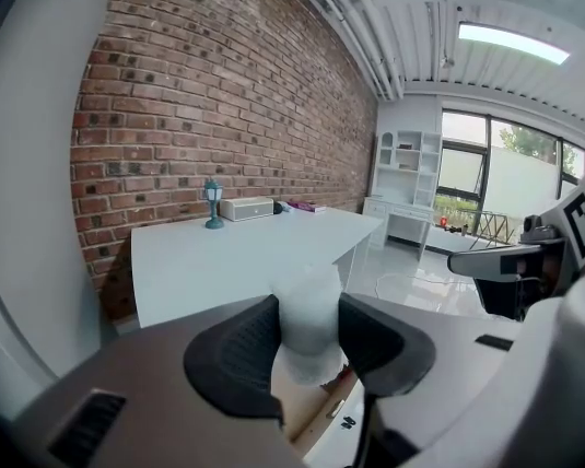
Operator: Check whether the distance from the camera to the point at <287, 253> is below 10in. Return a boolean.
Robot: false
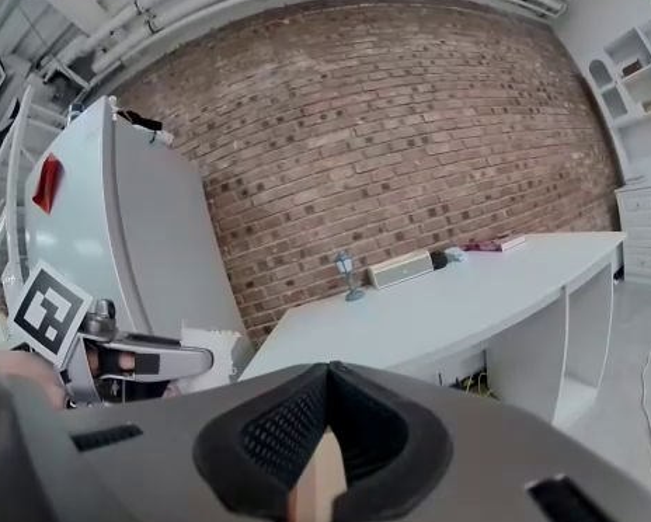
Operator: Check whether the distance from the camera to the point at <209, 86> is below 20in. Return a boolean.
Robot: false
